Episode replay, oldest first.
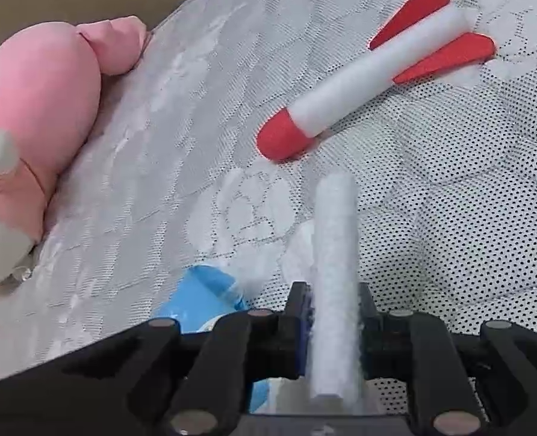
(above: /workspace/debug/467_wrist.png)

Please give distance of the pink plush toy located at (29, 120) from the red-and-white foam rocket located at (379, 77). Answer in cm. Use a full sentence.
Measured point to point, the pink plush toy located at (29, 120) and the red-and-white foam rocket located at (379, 77) are 45.1 cm apart.
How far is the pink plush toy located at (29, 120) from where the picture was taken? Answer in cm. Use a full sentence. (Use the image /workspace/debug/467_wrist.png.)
Seen from the camera, the pink plush toy located at (29, 120) lies at a depth of 50.7 cm.
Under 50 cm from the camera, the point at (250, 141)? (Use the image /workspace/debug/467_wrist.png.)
Yes.
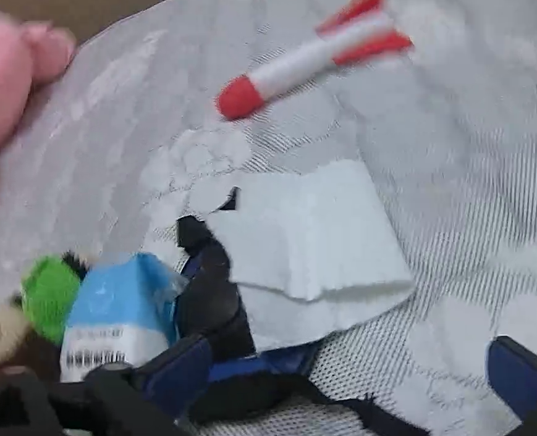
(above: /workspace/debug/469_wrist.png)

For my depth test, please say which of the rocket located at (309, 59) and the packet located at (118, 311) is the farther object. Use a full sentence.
Of the pair the rocket located at (309, 59) and the packet located at (118, 311), the one farther out is the rocket.
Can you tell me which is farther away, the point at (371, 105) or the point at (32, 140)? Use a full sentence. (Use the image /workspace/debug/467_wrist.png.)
Of the pair the point at (371, 105) and the point at (32, 140), the one farther out is the point at (32, 140).
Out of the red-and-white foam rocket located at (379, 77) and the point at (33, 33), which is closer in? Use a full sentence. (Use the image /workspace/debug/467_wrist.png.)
Of the red-and-white foam rocket located at (379, 77) and the point at (33, 33), the shallower in depth is the red-and-white foam rocket located at (379, 77).
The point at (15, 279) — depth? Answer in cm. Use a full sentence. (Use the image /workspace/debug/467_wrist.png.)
The camera depth at the point at (15, 279) is 55.2 cm.
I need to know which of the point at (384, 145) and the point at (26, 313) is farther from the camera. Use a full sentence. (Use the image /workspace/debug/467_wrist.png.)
Given the point at (384, 145) and the point at (26, 313), the farther one from the lens is the point at (26, 313).
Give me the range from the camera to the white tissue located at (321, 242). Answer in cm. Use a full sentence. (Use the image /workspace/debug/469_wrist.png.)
The camera sees the white tissue located at (321, 242) at a depth of 26.3 cm.
